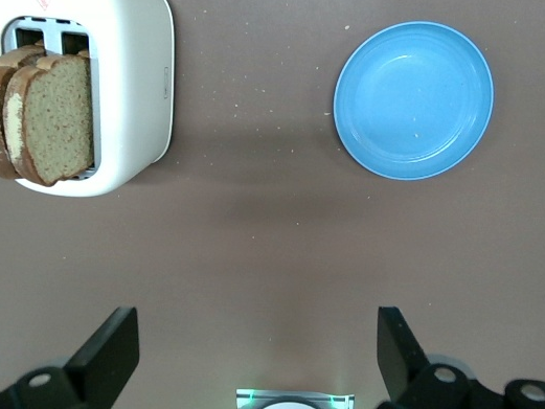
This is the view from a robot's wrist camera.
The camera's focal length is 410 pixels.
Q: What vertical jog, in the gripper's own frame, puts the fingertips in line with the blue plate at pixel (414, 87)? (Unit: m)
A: up 0.127
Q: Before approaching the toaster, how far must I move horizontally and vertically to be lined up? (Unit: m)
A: left 0.174 / up 0.182
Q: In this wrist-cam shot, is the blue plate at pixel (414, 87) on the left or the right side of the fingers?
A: right
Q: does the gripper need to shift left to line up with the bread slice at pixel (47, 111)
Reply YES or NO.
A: YES
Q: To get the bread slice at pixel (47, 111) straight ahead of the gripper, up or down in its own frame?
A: up
